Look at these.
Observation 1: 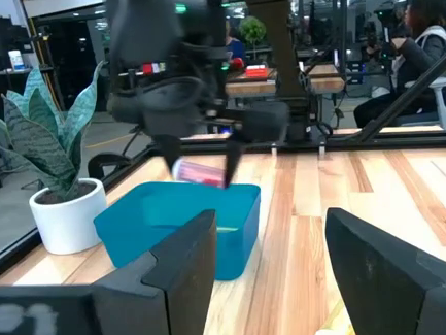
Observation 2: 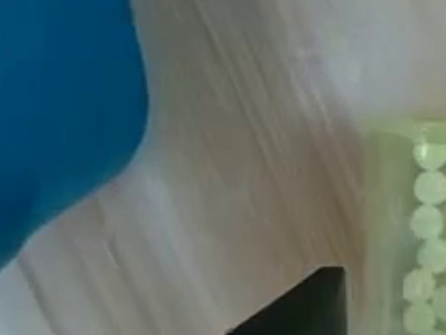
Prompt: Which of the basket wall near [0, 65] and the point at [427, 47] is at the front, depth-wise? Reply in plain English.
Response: The basket wall near [0, 65] is nearer.

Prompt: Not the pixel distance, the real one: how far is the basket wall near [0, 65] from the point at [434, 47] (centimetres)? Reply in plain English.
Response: I'd say 7.0 cm.

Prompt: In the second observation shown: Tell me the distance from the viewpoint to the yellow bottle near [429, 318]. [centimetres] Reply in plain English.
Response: Approximately 12.3 cm.

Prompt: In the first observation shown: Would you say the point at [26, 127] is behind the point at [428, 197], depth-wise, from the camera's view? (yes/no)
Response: No.

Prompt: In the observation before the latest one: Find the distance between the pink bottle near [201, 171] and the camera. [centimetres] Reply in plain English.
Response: Its depth is about 40.8 cm.

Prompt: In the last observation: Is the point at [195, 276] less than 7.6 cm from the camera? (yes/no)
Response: No.

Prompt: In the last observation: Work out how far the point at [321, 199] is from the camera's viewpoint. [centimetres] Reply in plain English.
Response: Around 13.5 cm.

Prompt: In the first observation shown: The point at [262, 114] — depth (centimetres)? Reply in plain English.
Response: The camera is 32.2 cm from the point at [262, 114].

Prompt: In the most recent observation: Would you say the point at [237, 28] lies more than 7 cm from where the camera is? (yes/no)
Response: Yes.

